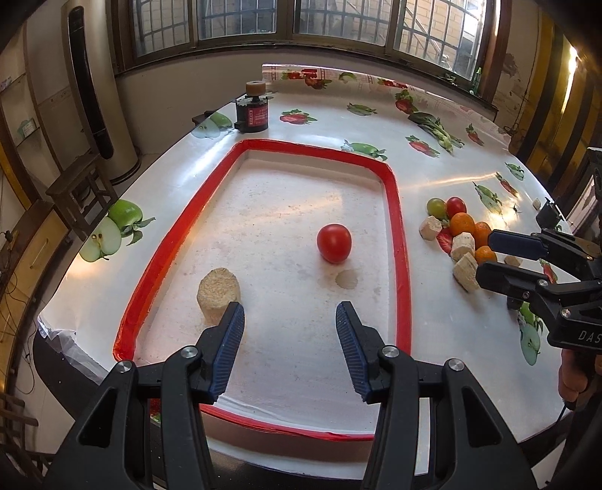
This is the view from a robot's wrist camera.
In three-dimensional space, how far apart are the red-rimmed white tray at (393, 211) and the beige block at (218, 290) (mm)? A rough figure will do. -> about 195 mm
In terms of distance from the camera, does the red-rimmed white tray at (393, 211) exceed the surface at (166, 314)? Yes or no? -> yes
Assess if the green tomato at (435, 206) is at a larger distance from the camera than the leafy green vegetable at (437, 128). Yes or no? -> no
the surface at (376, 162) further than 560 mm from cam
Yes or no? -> no
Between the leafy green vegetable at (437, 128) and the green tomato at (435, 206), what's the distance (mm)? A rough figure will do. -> about 358 mm
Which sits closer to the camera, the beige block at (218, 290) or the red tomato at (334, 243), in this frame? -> the beige block
